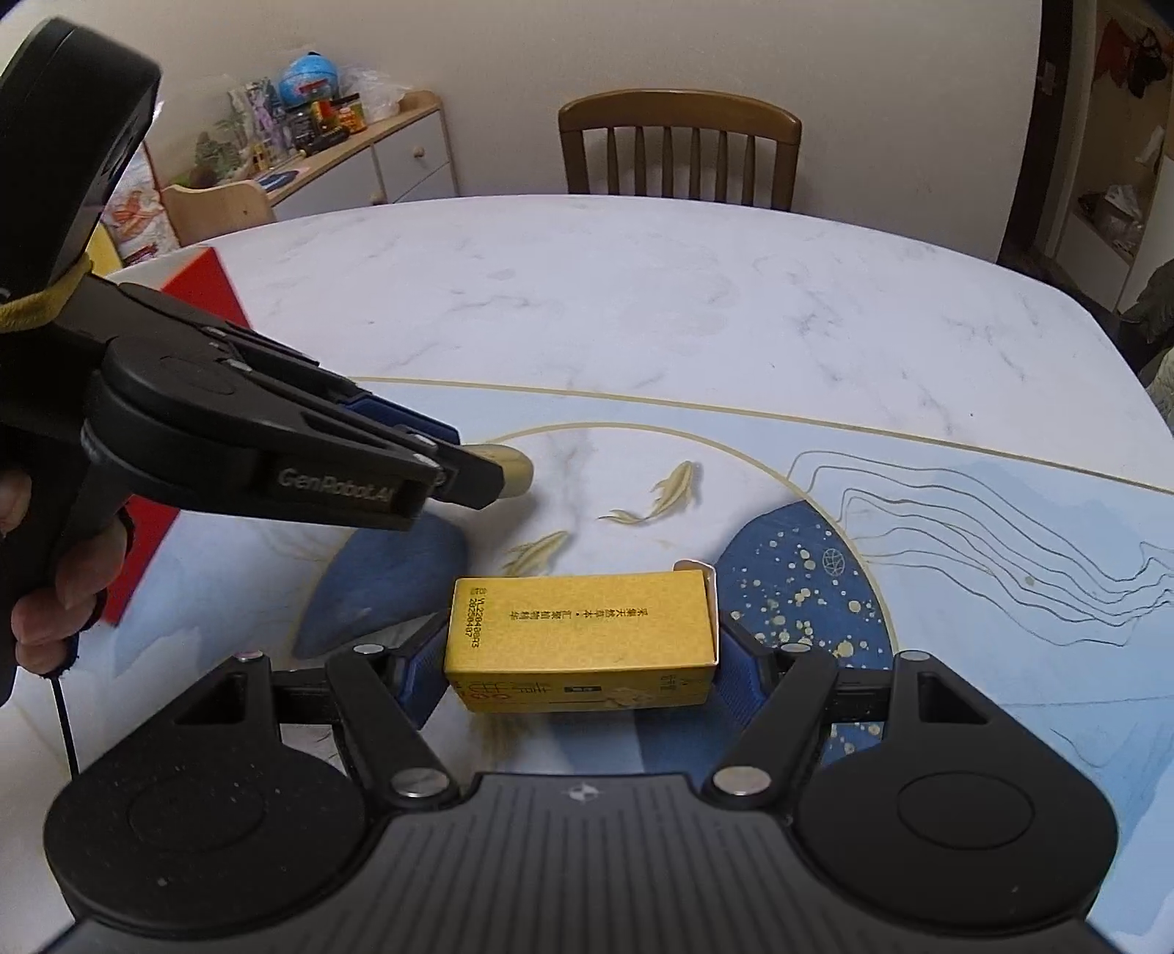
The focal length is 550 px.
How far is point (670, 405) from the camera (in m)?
0.28
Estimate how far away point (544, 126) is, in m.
0.97
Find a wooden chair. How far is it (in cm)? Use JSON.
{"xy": [680, 110], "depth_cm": 80.9}
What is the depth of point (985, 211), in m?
0.84
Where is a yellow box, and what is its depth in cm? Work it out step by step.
Location: (580, 639)
Edge pixels: (445, 651), (718, 632)
Size in the image = √((718 - 445)² + (651 - 632)²) = 274 px
Actual size ≈ 6.3 cm
Distance from the camera = focal length × actual size / size in the image = 550 × 6.3 / 274 = 12.6 cm
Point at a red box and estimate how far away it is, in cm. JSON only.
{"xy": [213, 294], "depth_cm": 26.2}
